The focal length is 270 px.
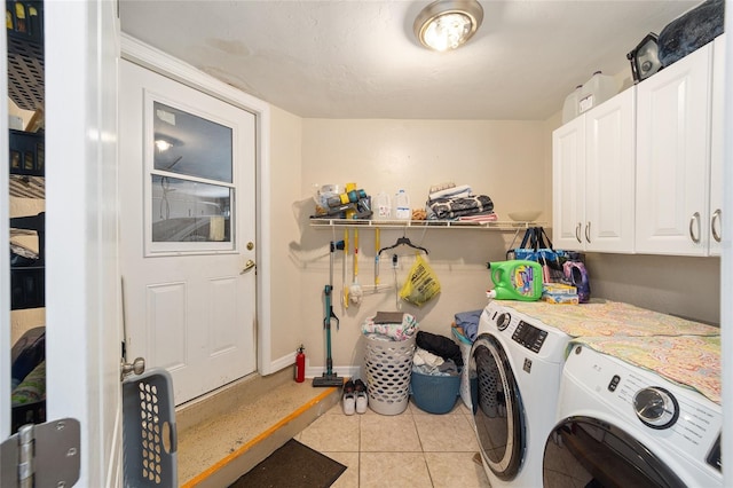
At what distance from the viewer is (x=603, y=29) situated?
51.1 inches

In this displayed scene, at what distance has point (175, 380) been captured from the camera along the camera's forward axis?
1.58 meters

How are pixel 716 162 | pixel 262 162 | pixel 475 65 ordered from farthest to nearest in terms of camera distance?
pixel 262 162 → pixel 475 65 → pixel 716 162

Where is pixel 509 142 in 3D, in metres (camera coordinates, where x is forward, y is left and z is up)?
(2.30, -1.21, 0.86)

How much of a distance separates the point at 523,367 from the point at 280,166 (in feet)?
6.51

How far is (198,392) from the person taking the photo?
5.50 feet

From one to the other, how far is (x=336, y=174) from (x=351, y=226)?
0.49m

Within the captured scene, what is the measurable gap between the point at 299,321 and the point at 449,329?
4.18 ft

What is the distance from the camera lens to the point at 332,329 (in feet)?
7.51

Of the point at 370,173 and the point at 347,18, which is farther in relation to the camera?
the point at 370,173

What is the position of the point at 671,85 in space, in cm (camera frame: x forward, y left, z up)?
(106, -120, 62)

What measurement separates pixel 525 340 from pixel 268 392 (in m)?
1.78

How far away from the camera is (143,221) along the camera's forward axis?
1.48 metres

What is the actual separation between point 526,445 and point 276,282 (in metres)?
1.74

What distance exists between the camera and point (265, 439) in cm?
156

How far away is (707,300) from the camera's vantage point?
121cm

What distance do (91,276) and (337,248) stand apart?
6.04ft

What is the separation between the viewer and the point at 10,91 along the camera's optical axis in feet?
1.58

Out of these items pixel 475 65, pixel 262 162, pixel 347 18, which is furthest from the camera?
pixel 262 162

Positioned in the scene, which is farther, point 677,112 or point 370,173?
point 370,173

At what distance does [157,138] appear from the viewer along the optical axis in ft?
5.08

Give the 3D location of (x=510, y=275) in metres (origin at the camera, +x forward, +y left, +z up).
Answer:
(1.53, -0.81, -0.18)

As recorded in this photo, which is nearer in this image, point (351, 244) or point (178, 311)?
point (178, 311)
